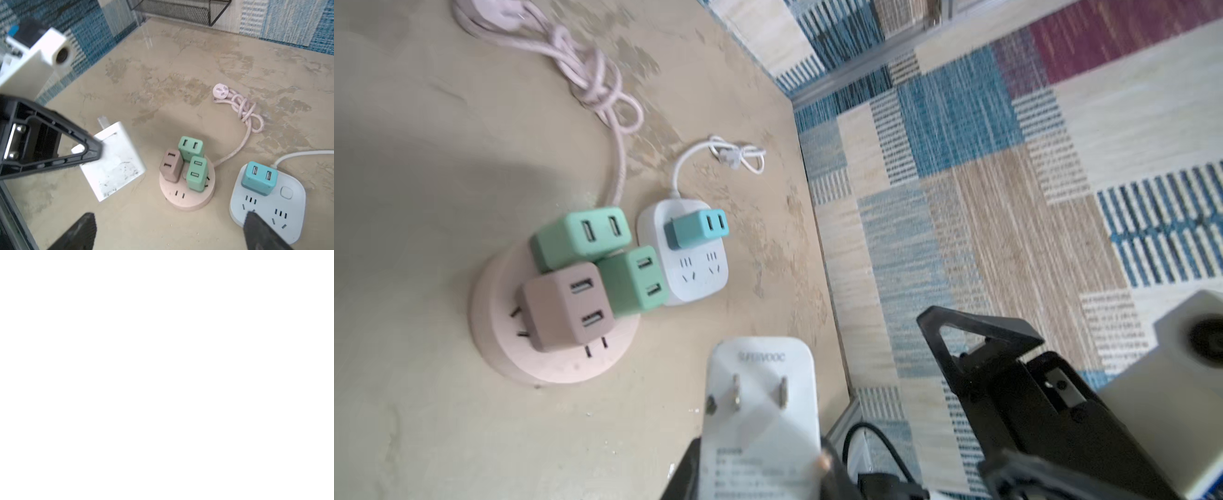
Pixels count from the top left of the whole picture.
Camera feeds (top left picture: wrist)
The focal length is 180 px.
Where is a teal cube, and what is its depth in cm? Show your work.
Pixel: (259, 177)
Edges: (255, 192), (264, 165)
Apparent size = √((264 - 255)² + (192 - 165)²) = 28 px
Real size ≈ 4.2 cm
Depth = focal length · real size / apparent size = 180 · 4.2 / 28 = 27.0 cm
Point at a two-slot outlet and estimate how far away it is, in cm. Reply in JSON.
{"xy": [179, 194], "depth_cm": 30.5}
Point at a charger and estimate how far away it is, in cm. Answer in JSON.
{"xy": [114, 164], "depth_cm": 17.4}
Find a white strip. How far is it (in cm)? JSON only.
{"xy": [288, 215], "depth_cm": 25.9}
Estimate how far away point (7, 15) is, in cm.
47.8
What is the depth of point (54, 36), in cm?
18.5
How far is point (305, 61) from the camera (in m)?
0.453
